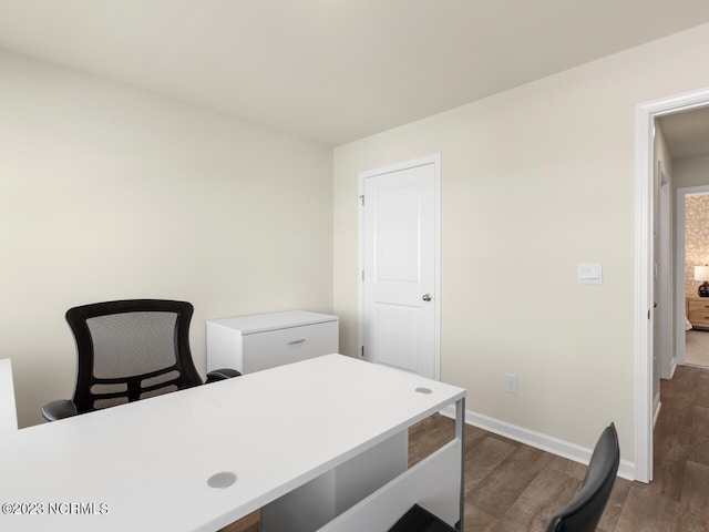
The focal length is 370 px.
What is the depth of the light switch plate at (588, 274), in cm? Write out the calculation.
Opposite edges: (577, 273), (602, 273)
Actual span ≈ 14.5 cm
Span in the image = 602 − 577 = 25 px
Distance = focal length × actual span ÷ span in the image = 370 × 14.5 ÷ 25 = 214.6 cm
